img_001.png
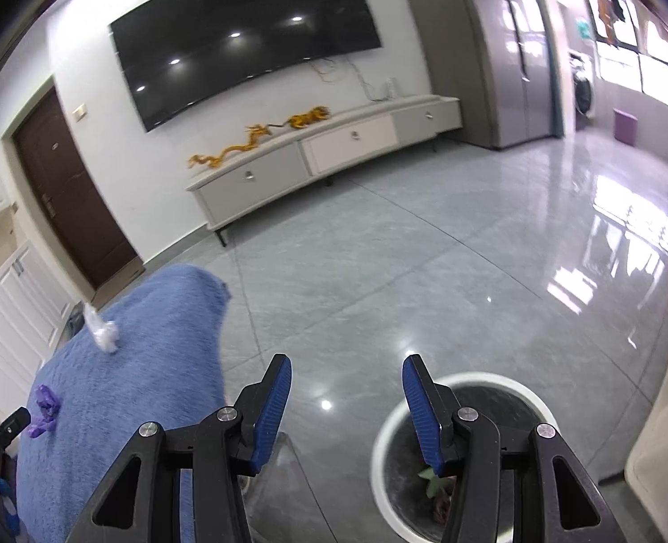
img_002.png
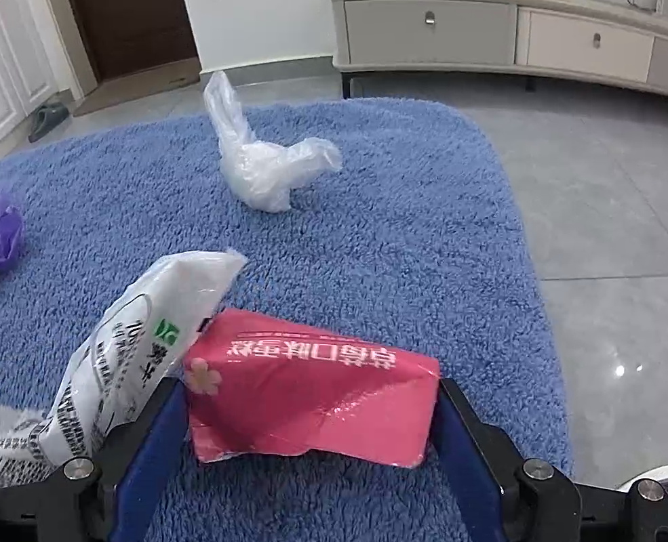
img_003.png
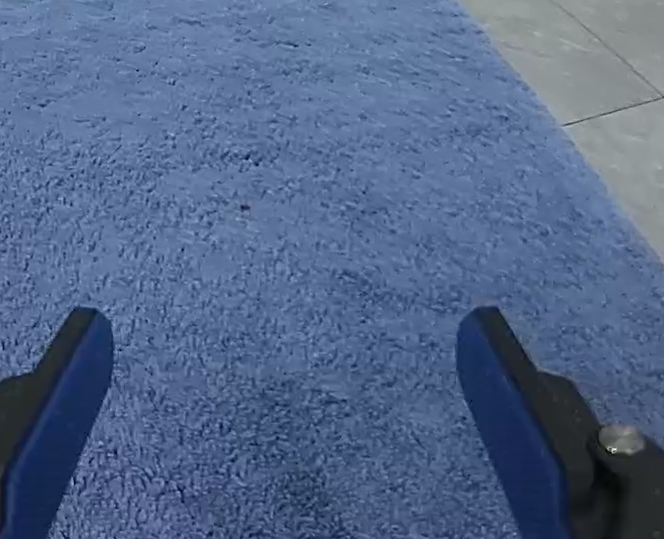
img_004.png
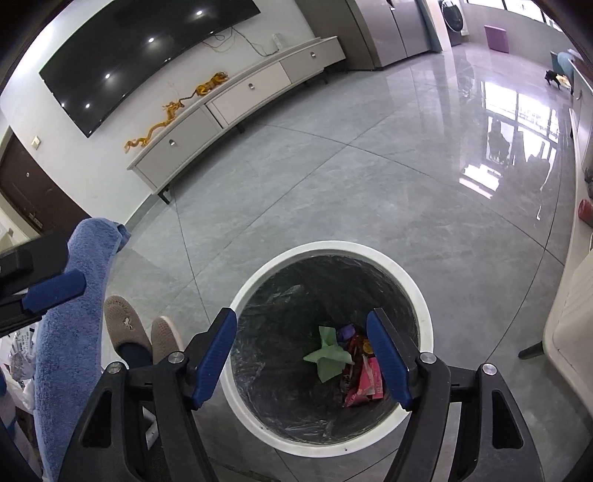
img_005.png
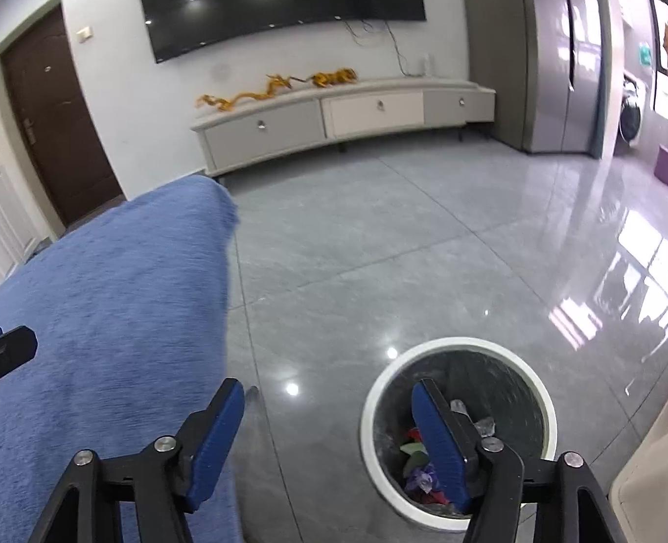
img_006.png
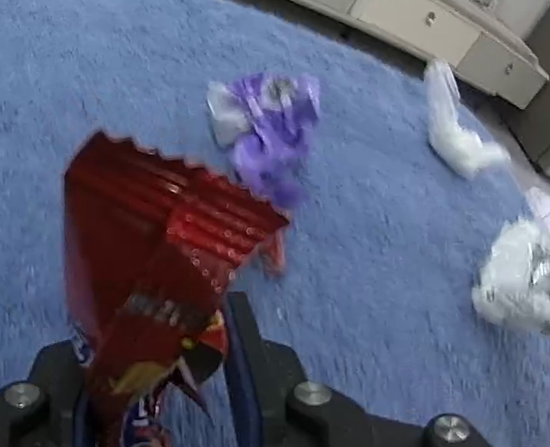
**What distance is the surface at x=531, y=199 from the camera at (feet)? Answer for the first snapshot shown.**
I'd estimate 3.4 feet.

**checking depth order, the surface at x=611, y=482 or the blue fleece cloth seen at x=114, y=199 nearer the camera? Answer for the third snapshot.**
Going with the surface at x=611, y=482.

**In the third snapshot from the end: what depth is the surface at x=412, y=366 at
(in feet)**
0.2 feet or so.

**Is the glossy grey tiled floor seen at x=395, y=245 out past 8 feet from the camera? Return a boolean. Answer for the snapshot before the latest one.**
false

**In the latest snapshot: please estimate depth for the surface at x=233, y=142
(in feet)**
Looks like 0.8 feet.

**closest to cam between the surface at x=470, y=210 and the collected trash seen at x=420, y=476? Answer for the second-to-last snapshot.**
The collected trash seen at x=420, y=476 is in front.

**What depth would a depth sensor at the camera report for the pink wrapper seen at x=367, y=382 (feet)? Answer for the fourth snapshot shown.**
Looks like 1.0 feet.

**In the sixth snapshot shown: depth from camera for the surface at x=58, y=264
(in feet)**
It's 0.5 feet away.

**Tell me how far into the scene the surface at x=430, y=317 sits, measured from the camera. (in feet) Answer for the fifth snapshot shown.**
Depth: 2.5 feet.

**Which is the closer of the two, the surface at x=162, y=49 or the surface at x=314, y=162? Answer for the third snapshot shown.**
The surface at x=314, y=162, it seems.

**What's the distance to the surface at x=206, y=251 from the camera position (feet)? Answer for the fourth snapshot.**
It's about 2.8 feet away.

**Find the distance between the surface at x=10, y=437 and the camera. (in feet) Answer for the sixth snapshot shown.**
Maybe 0.2 feet.

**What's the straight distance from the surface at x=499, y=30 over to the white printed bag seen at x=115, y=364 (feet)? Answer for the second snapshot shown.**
approx 4.9 feet

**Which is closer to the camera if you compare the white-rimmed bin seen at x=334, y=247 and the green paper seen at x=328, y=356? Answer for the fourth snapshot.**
Pretty sure it's the white-rimmed bin.

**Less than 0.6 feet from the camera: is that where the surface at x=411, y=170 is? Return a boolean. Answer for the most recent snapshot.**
false

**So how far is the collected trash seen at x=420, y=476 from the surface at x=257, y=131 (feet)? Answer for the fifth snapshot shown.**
About 4.9 feet apart.

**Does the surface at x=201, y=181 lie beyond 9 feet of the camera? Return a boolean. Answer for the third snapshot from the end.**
false

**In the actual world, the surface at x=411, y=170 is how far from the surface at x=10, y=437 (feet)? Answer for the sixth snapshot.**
Somewhere around 1.1 feet.

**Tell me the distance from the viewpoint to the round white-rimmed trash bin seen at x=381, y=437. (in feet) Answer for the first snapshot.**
It's roughly 1.0 feet from the lens.

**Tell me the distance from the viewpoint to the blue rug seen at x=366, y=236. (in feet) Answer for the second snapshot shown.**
That's 0.6 feet.

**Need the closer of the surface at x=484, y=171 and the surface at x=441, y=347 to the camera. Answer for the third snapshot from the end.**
The closer one is the surface at x=441, y=347.

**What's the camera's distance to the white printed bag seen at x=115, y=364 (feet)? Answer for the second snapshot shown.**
Estimated at 0.3 feet.

